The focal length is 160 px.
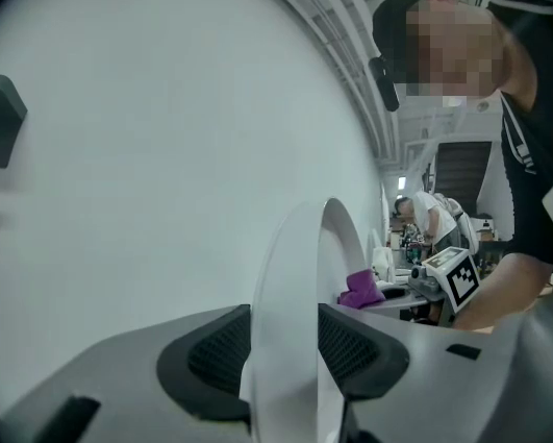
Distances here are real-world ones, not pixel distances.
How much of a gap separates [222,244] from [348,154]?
124.9 cm

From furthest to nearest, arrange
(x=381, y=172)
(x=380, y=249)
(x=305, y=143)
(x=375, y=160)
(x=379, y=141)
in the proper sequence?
(x=381, y=172)
(x=375, y=160)
(x=379, y=141)
(x=380, y=249)
(x=305, y=143)

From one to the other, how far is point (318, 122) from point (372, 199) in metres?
1.830

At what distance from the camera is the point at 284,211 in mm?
510

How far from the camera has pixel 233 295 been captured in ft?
1.122

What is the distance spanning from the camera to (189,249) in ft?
0.906

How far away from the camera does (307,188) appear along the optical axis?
0.632 m

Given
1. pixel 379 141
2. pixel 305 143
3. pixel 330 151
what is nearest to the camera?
pixel 305 143

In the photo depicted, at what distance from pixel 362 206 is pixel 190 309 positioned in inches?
66.67

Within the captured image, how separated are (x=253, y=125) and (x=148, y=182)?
32.1 cm

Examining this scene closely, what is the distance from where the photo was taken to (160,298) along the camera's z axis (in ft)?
0.738

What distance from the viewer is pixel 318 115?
771 millimetres

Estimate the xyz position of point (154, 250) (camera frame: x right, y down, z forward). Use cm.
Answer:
(-20.7, 4.7, 22.9)

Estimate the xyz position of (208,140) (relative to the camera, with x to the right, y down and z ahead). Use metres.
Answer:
(-0.149, -0.179, 0.314)

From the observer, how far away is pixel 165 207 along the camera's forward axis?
24.8cm

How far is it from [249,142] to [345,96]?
160.9 centimetres

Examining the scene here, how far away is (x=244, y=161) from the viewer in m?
0.391

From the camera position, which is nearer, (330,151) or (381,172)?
(330,151)

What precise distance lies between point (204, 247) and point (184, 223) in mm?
62

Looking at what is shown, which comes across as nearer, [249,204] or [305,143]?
[249,204]

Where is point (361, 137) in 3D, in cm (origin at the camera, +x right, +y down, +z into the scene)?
(106.8, -108.9, 172.4)

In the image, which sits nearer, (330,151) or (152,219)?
(152,219)

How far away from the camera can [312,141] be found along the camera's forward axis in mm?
697
